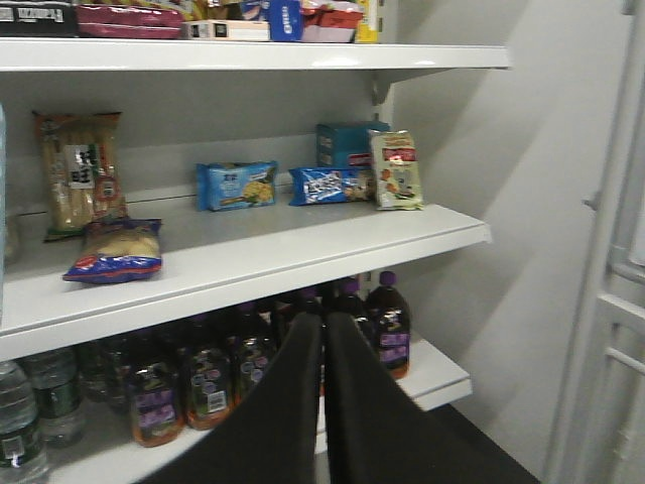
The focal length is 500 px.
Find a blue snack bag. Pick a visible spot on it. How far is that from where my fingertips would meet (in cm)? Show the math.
Where the fingertips would meet: at (322, 351), depth ≈ 12.0 cm
Blue snack bag: at (316, 186), depth ≈ 100.6 cm
Ahead = object depth − fingertip depth = 100.6 − 12.0 = 88.6 cm
Right of the fingertips ≈ -1.2 cm
Down from the fingertips ≈ -11.3 cm
Distance = √(ahead² + right² + down²) = √(88.6² + (-1.2)² + (-11.3)²) = 89.3 cm
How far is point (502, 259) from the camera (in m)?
1.110
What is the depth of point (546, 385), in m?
1.067
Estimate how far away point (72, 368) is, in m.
0.794
